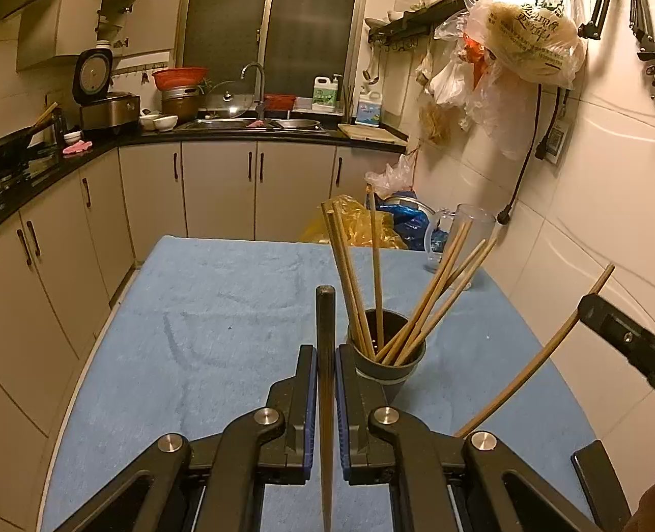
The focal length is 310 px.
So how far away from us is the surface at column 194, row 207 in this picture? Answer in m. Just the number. 1.47
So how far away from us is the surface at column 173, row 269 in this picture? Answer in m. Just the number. 0.50
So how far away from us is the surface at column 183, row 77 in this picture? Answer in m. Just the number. 1.36
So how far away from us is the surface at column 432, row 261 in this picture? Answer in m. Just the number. 0.61
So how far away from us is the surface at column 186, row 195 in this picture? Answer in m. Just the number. 1.43
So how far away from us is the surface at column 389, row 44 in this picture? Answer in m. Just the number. 1.49
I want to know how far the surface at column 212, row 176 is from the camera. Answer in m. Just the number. 1.39
